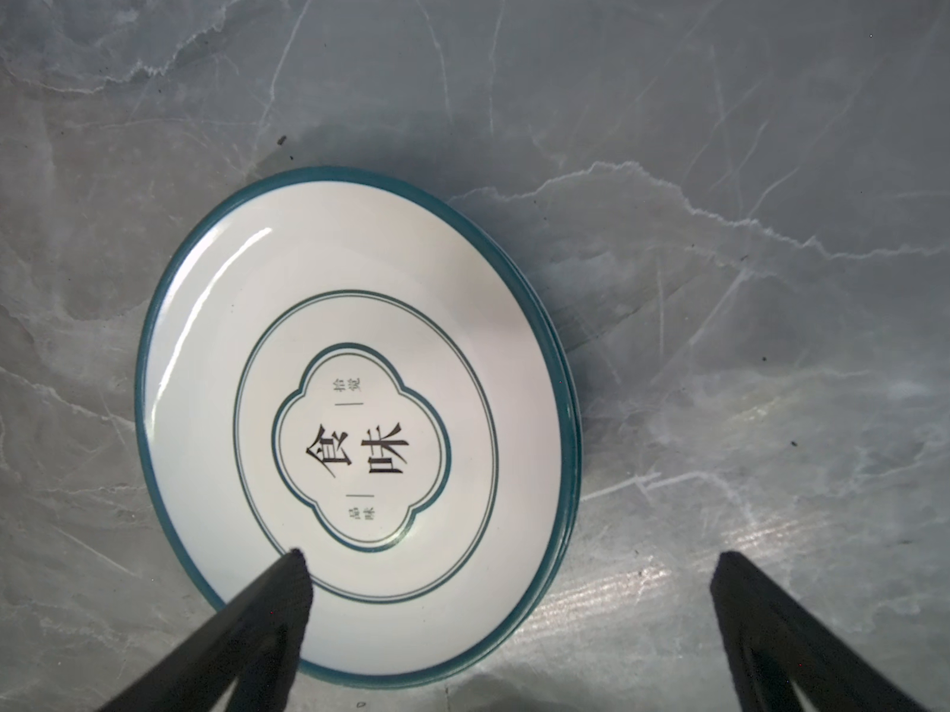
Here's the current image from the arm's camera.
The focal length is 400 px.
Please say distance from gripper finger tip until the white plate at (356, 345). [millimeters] From the end effector fingertips to the white plate at (356, 345) it is 98 millimeters.
